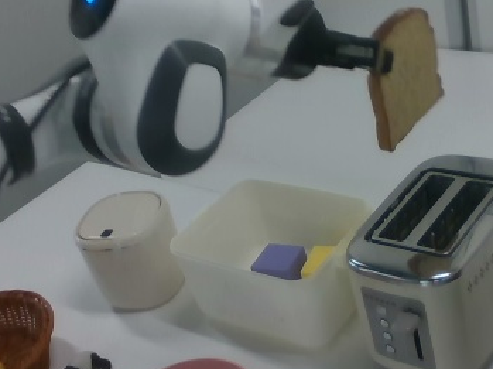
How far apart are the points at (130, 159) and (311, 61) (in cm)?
20.3
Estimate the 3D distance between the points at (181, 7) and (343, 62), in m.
0.225
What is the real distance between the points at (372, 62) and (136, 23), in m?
0.254
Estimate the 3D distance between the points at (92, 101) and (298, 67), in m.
0.196
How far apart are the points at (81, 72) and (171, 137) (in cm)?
13.2
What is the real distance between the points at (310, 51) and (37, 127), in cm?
25.5
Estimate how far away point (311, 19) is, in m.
0.799
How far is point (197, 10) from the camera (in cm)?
69.1
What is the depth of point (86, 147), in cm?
75.2
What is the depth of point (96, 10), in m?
0.661
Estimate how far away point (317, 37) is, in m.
0.801
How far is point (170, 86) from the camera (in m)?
0.678
